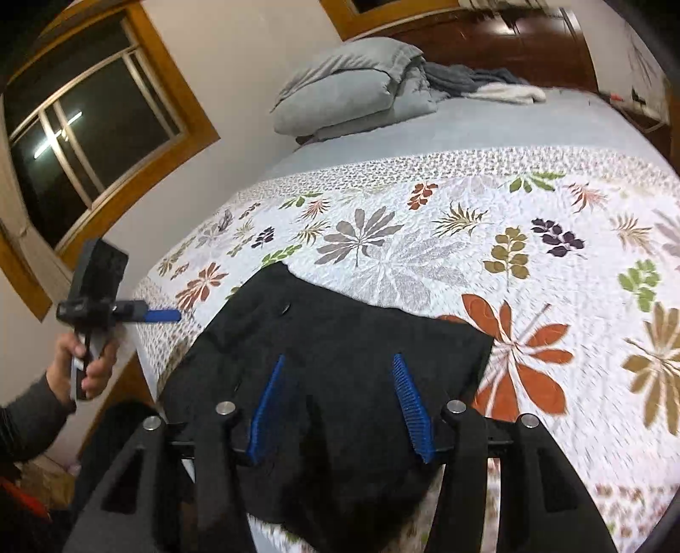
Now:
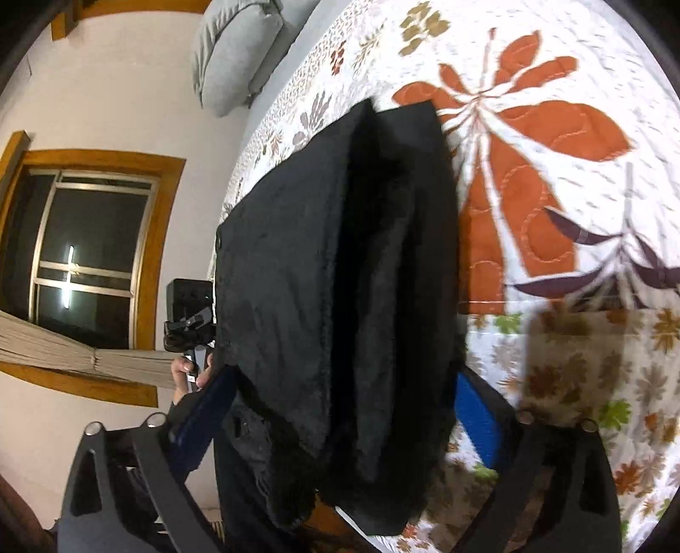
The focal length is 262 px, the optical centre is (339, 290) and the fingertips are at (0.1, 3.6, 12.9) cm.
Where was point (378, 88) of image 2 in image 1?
[454, 274]
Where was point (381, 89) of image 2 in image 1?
[456, 278]
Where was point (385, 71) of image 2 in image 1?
[466, 265]
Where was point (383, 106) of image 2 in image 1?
[452, 296]
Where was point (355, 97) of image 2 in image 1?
[428, 259]
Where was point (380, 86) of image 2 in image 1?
[457, 274]
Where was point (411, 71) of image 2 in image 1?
[484, 287]
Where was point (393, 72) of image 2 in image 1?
[472, 273]
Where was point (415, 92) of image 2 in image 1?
[479, 308]
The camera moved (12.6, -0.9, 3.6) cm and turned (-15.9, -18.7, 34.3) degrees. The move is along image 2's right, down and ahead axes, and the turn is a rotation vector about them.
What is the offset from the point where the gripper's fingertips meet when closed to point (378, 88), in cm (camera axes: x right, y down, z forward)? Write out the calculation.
Same point in image 1: (454, 274)
Lens distortion: significant, but it mostly cancels in the depth
Corrected for the turn = (454, 274) rotated by (15.9, 18.7, -34.3) degrees = (525, 71)
Shift in x = 525 - 378 = 147 px
Pixels from centre = 525 - 339 = 186 px
Depth = (focal length * move right - pixels from centre * move ahead) / shift = (262 * 12.6 - 186 * 3.6) / 147 = (3301.2 - 669.6) / 147 = 2631.6 / 147 = 17.9 cm
Right of the camera ~ 3.4 cm
Down from the camera ~ -17.8 cm
Offset = (right, down, depth) - fingertips = (3.4, -17.8, 17.9) - (0.1, 3.6, 12.9) = (3.3, -21.4, 5.0) cm
Would closing now pinch that exact spot? no
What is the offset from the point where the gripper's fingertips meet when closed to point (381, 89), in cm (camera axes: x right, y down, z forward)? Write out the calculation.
Same point in image 1: (456, 278)
Lens distortion: significant, but it mostly cancels in the depth
Corrected for the turn = (456, 278) rotated by (15.9, 18.7, -34.3) degrees = (531, 74)
Shift in x = 531 - 381 = 150 px
Pixels from centre = 531 - 339 = 192 px
Depth = (focal length * move right - pixels from centre * move ahead) / shift = (262 * 12.6 - 192 * 3.6) / 150 = (3301.2 - 691.2) / 150 = 2610 / 150 = 17.4 cm
Right of the camera ~ 3.6 cm
Down from the camera ~ -17.2 cm
Offset = (right, down, depth) - fingertips = (3.6, -17.2, 17.4) - (0.1, 3.6, 12.9) = (3.5, -20.8, 4.5) cm
Would closing now pinch that exact spot? no
